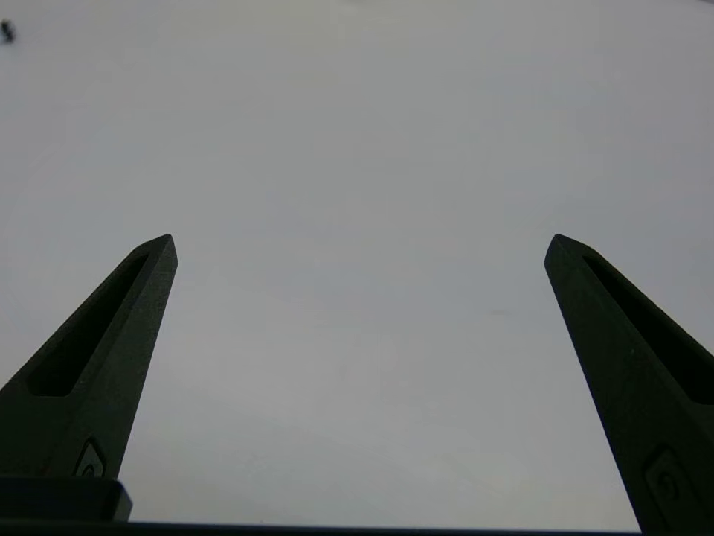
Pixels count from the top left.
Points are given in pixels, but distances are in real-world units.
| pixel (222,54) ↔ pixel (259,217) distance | 17.0 cm |
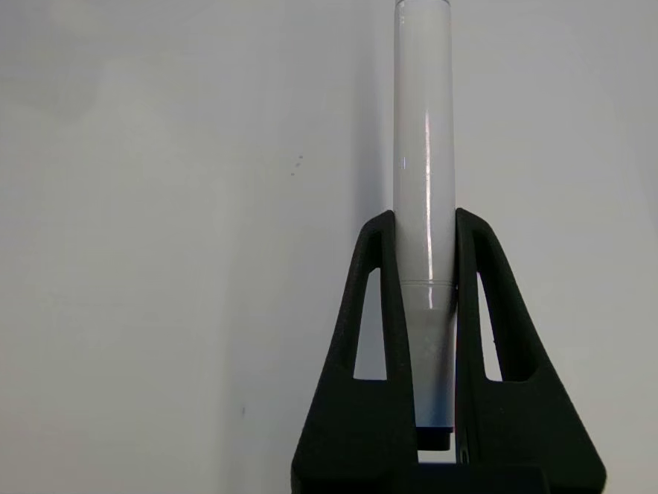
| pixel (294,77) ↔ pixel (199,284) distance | 14.7 cm |
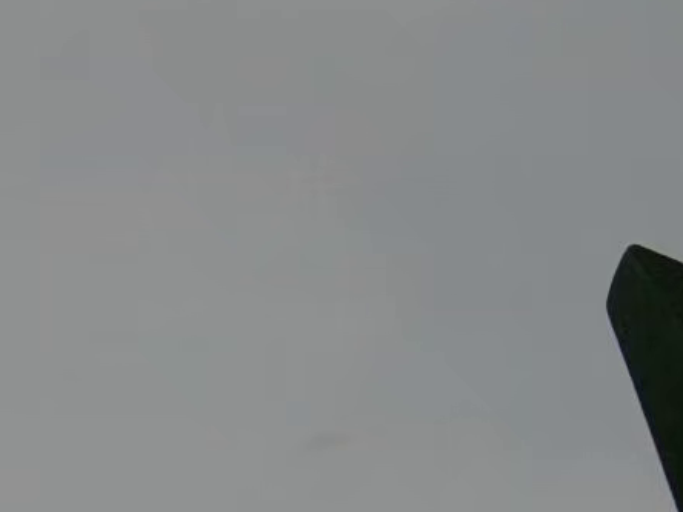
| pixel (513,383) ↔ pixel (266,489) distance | 8.7 cm |
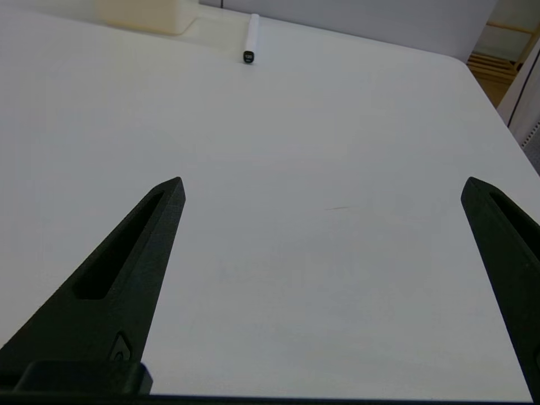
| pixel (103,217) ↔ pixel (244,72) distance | 26.4 cm |
